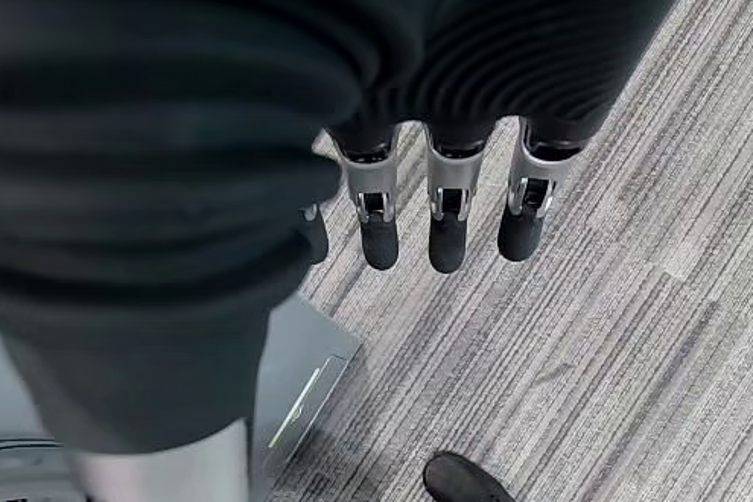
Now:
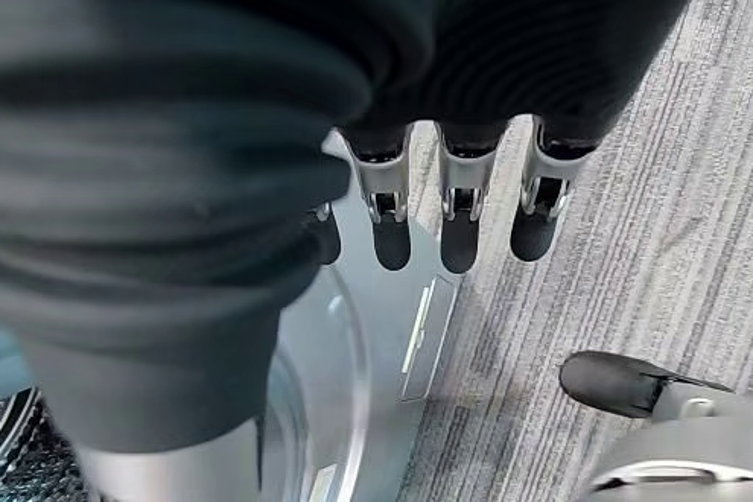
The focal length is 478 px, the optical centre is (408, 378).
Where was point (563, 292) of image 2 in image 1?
[445, 392]
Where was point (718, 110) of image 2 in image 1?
[608, 280]
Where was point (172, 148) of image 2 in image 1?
on the gripper
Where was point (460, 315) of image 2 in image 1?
[345, 384]
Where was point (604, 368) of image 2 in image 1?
[463, 477]
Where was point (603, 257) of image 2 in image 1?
[486, 372]
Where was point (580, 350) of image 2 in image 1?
[446, 450]
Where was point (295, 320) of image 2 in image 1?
hidden
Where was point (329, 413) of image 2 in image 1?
out of view
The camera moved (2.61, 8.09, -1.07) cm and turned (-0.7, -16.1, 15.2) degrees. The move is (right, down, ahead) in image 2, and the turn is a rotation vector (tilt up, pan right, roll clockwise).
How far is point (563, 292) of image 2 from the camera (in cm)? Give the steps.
In image 1: (445, 392)
Lens distortion: small
Without the rotation = (445, 392) rotated by (0.7, 16.1, -15.2) degrees = (587, 357)
Disparity in y = 357 - 292 = 65 px
Pixels from centre = 357 - 378 = -21 px
Depth = (focal length * move down - pixels from centre * move ahead) / disparity = (478 * 8.09 - (-21) * (-1.07)) / 65 = (3867.02 - 22.47) / 65 = 3844.55 / 65 = 59.1 cm
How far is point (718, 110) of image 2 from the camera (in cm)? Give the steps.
In image 1: (608, 280)
Lens distortion: small
Without the rotation = (608, 280) rotated by (0.7, 16.1, -15.2) degrees = (749, 179)
Disparity in y = 179 - 110 = 69 px
Pixels from centre = 179 - 378 = -199 px
Depth = (focal length * move down - pixels from centre * move ahead) / disparity = (478 * 8.09 - (-199) * (-1.07)) / 69 = (3867.02 - 212.93) / 69 = 3654.09 / 69 = 53.0 cm
